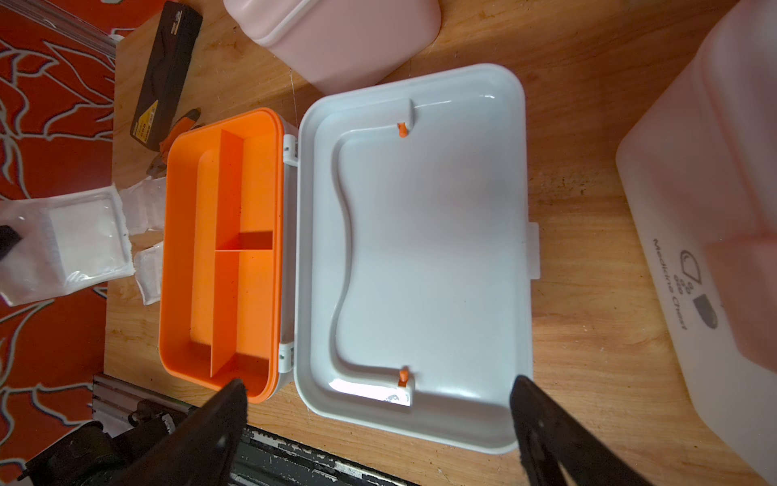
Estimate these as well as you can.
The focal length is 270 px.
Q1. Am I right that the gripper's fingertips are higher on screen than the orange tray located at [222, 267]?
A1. Nope.

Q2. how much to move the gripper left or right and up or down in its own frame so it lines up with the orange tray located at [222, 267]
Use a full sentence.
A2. The sideways and vertical offset from the gripper's axis to the orange tray located at [222, 267] is 146 mm left and 46 mm down.

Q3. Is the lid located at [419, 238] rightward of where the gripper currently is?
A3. Yep.

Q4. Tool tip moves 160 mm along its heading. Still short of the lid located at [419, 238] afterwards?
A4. Nope.

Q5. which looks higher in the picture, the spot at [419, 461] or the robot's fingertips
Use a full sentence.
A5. In the picture, the robot's fingertips appear higher than the spot at [419, 461].

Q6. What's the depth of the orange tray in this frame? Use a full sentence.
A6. The orange tray appears at a camera distance of 249 mm.

